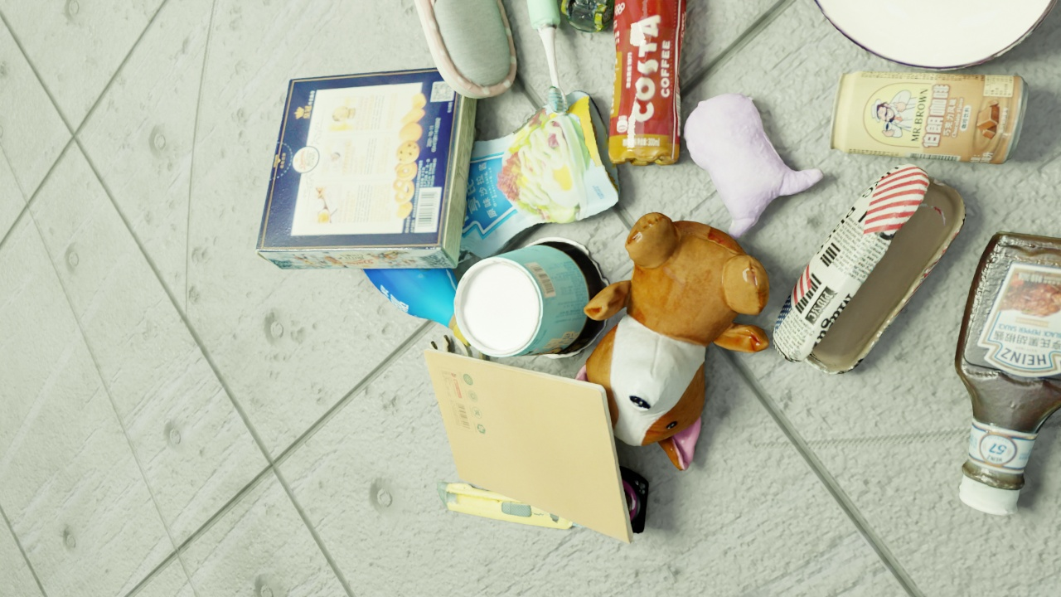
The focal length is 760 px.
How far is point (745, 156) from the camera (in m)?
0.578
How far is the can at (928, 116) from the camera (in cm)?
53.3
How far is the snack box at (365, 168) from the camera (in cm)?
69.3
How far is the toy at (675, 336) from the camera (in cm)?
60.3
